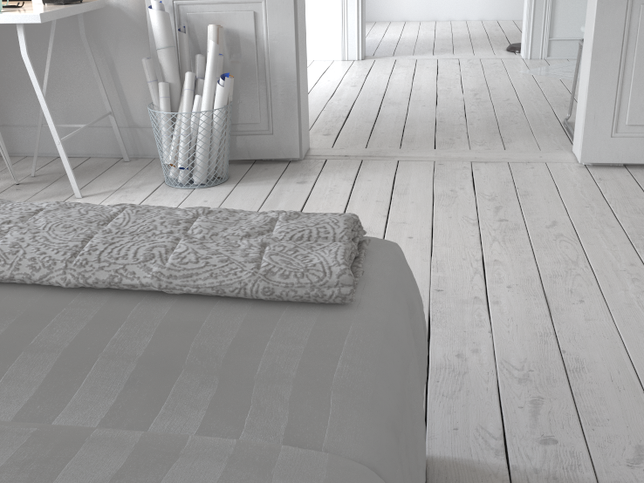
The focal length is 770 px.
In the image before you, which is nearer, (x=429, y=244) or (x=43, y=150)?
(x=429, y=244)

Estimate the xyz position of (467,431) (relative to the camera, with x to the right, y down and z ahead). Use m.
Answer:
(0.33, 0.43, 1.74)

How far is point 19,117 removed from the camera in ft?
12.9

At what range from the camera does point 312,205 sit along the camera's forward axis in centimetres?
318

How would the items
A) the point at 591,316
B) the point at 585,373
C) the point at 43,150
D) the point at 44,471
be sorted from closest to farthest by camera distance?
the point at 44,471 < the point at 585,373 < the point at 591,316 < the point at 43,150

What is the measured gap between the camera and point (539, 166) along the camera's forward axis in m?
3.61

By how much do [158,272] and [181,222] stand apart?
18 cm

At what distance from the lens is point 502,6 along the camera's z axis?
889 cm

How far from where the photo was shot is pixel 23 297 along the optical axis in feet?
3.79

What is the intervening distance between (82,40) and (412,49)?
4.01m

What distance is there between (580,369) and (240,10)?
7.52 ft

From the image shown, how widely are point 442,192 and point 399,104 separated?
1.78 m

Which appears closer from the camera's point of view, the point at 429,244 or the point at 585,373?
the point at 585,373

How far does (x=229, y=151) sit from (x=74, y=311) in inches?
105

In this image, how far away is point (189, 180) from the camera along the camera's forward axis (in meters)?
3.52

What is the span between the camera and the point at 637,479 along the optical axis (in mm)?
1580

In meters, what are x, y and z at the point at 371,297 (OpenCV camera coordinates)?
(0.08, 0.09, 1.19)

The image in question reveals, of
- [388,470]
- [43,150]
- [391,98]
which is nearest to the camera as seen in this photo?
[388,470]

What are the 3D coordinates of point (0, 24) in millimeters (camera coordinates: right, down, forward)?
(-1572, -1060, 3769)

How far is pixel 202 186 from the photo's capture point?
3445 mm

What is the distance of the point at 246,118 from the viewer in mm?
3672

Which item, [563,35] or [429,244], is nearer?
[429,244]

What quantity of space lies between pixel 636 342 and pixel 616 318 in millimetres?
135
